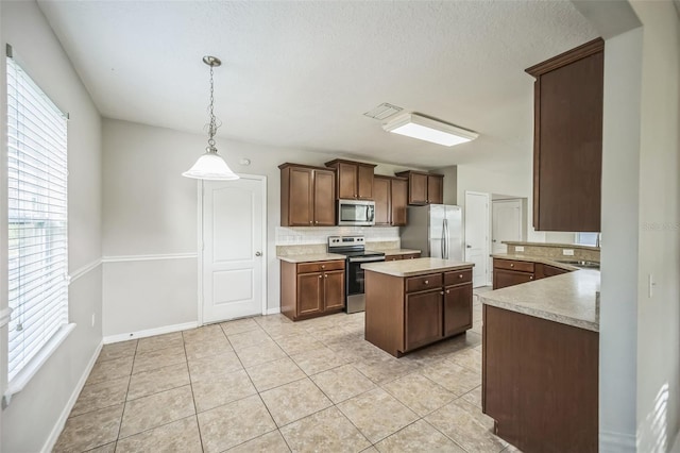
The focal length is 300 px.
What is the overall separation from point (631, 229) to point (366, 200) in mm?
3809

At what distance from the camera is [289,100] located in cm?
279

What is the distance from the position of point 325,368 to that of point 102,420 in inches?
65.1

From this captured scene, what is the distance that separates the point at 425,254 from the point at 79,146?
4.81 metres

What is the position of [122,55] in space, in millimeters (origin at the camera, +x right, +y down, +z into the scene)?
(-1524, -1196, 2074)

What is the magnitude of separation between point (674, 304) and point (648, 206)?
0.89 metres

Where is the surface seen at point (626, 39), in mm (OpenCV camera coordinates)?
(1196, -779, 1234)

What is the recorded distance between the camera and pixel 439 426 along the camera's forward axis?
1.94m

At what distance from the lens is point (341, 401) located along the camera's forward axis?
7.27 feet

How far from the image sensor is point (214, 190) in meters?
3.93

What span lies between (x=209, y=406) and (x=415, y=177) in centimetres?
477

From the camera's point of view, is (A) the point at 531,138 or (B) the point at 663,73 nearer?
(B) the point at 663,73

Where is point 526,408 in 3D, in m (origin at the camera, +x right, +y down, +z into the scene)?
(1.08, 1.05, 1.71)

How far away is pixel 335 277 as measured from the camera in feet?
14.2

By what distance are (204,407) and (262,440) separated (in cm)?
61

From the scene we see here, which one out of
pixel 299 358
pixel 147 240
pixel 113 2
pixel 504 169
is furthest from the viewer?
pixel 504 169

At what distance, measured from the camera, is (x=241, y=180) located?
4.14 metres

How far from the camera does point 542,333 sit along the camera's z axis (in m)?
1.63

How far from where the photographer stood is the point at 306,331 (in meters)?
3.69

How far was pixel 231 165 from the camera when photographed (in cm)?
407

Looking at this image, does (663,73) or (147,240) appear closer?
(663,73)

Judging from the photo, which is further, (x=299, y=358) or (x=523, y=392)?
(x=299, y=358)

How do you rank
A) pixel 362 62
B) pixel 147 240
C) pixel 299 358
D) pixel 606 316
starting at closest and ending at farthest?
pixel 606 316, pixel 362 62, pixel 299 358, pixel 147 240
